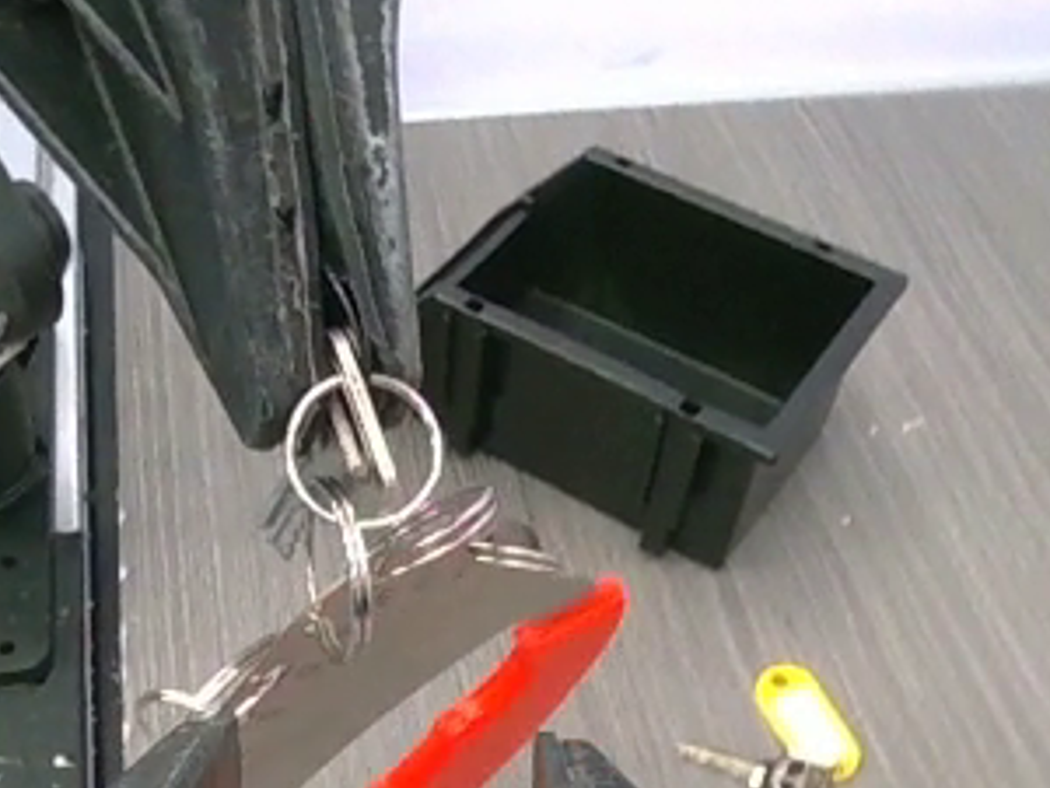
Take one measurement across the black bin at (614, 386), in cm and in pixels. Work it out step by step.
Physical size: about 13.1 cm
Edge pixels: (559, 486), (711, 198)
Size in pixels = sqrt((711 - 559)^2 + (486 - 198)^2) = 326 px
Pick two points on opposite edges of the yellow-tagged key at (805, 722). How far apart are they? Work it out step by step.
Physical size: about 4.7 cm
Edge pixels: (771, 670), (843, 778)
Size in pixels = sqrt((843 - 771)^2 + (778 - 670)^2) = 130 px
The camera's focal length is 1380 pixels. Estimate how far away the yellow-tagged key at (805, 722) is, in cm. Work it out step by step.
Distance = focal length * physical size / size in pixels = 1380 * 4.7 / 130 = 49.9 cm
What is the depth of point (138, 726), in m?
0.478
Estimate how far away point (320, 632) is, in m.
0.168
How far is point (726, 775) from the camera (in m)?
0.470
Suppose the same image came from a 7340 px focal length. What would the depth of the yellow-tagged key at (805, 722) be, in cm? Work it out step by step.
Distance = focal length * physical size / size in pixels = 7340 * 4.7 / 130 = 265.4 cm
